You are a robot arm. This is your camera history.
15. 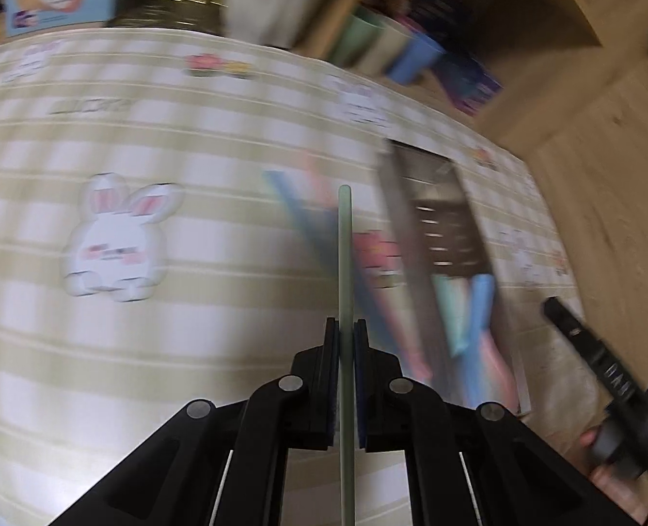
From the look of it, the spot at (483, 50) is five hundred eight millimetres from the camera.
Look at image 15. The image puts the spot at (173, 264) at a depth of one hundred seventy-eight millimetres.
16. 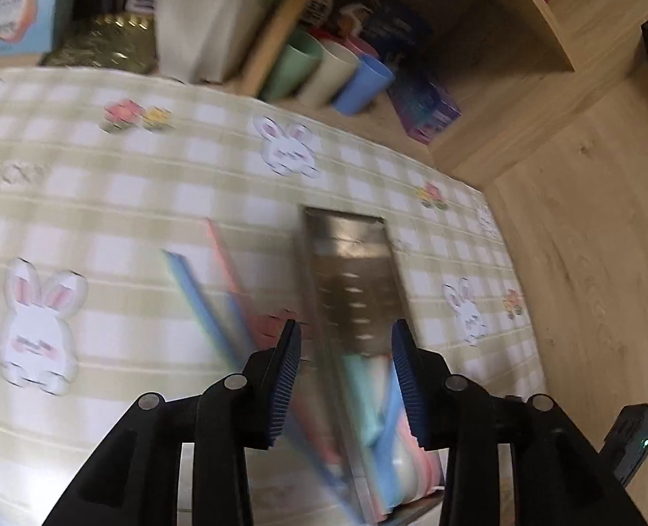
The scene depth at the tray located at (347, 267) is two hundred seventy-one millimetres.
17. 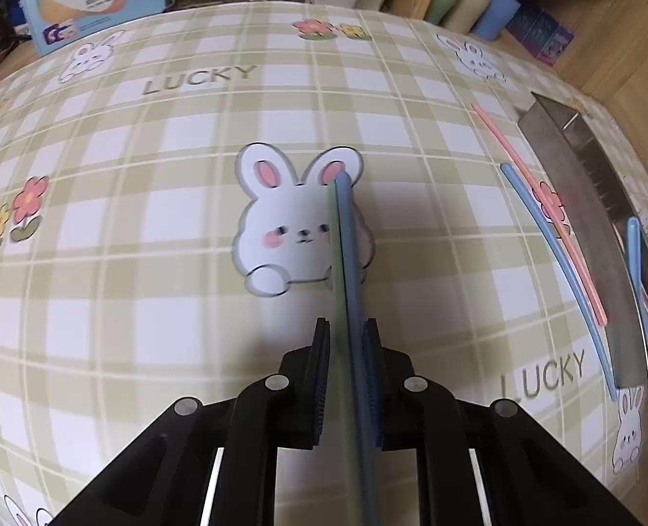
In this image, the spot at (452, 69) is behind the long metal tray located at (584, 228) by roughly sixty-eight millimetres.
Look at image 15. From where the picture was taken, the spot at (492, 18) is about four hundred sixty-two millimetres away.
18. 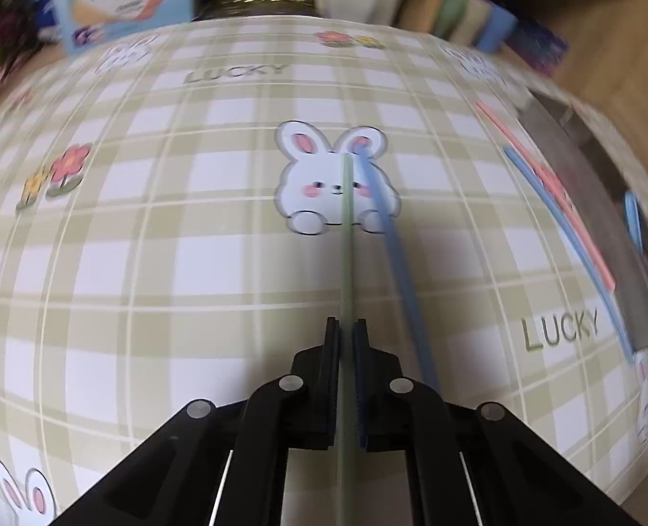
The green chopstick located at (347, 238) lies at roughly one hundred fifty-five millimetres from the camera.
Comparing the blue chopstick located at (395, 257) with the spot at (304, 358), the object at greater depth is the blue chopstick located at (395, 257).
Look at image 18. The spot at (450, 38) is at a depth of three hundred eighty-four millimetres.
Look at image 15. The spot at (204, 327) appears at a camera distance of one hundred seventy-two millimetres.
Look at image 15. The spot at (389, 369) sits ninety millimetres from the camera.
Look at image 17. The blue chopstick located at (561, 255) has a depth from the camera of one hundred seventy millimetres.
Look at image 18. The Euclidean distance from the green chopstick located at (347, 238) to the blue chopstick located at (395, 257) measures twenty-seven millimetres.
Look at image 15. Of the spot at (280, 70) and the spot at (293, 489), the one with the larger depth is the spot at (280, 70).
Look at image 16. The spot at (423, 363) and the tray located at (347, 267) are one hundred eighty-five millimetres apart.
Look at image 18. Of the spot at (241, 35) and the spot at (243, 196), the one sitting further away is the spot at (241, 35).
